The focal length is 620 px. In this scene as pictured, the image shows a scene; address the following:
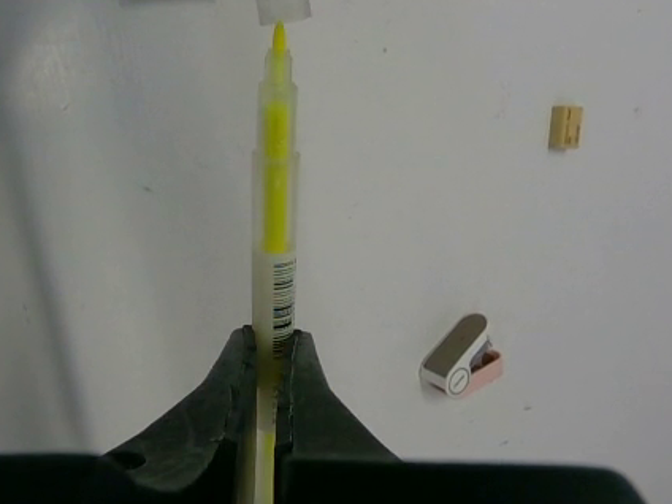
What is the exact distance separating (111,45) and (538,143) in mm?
330

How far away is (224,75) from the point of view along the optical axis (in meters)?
0.349

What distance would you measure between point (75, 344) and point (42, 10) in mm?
170

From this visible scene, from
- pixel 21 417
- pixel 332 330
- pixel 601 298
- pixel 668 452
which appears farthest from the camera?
pixel 668 452

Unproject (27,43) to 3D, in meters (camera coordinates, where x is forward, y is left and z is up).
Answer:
(0.291, 0.149, 0.101)

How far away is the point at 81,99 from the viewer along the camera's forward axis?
0.309 metres

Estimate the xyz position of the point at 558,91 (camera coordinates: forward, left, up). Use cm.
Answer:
(50.1, -17.4, 12.6)

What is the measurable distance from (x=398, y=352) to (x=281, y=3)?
24.9 centimetres

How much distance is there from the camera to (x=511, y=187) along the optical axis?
1.607ft

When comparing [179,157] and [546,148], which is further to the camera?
[546,148]

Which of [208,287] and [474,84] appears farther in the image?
[474,84]

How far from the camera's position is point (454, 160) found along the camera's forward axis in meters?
0.453

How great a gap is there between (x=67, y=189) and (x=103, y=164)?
0.023 meters

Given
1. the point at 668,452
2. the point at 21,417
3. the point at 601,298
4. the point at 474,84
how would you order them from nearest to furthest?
the point at 21,417 → the point at 474,84 → the point at 601,298 → the point at 668,452

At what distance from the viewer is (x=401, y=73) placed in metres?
0.415

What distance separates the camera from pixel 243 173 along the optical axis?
1.198 feet

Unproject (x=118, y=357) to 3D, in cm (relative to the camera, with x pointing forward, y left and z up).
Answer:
(34.1, 12.3, -5.9)

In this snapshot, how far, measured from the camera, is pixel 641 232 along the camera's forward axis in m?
0.596

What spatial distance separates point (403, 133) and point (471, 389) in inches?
7.76

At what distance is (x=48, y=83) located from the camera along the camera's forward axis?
299mm

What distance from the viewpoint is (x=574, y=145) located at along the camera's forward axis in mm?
503

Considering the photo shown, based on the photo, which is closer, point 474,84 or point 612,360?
point 474,84

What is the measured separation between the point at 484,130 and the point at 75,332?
313 millimetres
